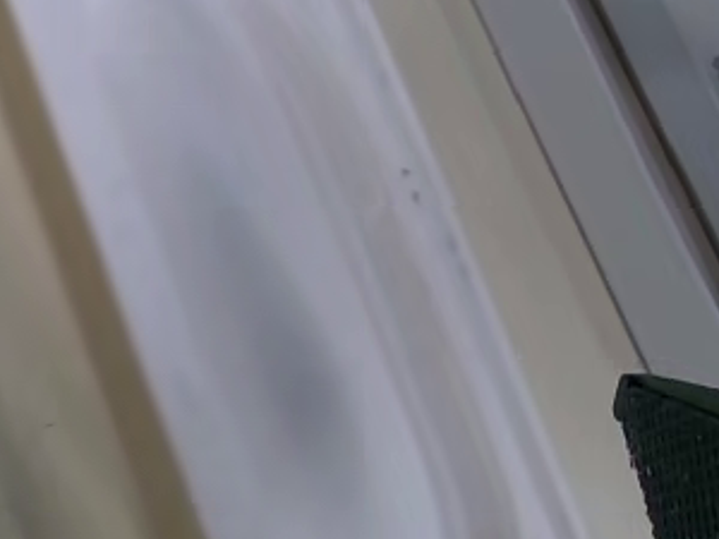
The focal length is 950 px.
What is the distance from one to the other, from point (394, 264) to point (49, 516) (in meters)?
0.10

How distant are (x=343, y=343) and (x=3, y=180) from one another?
69mm

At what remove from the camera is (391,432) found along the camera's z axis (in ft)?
0.55

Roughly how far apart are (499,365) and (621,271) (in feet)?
0.35

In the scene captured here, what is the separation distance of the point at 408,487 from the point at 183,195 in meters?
0.06

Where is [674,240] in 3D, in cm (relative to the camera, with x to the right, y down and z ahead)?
(8.7, -0.8, 28.2)

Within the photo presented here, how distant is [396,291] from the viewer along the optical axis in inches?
7.28

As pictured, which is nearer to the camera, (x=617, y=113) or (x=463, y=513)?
(x=463, y=513)

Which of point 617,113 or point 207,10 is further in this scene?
point 617,113

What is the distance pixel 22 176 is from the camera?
0.12 metres

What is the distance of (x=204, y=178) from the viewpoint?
0.514ft

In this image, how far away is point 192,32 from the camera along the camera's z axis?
0.562 feet

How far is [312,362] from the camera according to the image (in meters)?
0.16

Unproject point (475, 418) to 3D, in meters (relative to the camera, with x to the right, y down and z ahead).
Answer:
(0.022, 0.028, 0.184)

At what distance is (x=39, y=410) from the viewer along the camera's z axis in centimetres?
11.2

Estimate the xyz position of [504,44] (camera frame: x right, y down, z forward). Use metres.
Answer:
(0.042, -0.067, 0.296)

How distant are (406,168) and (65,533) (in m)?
0.11

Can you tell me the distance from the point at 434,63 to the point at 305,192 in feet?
0.32

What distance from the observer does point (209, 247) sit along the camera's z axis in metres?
0.15

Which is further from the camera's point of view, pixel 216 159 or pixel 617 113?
pixel 617 113

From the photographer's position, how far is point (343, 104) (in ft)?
0.64
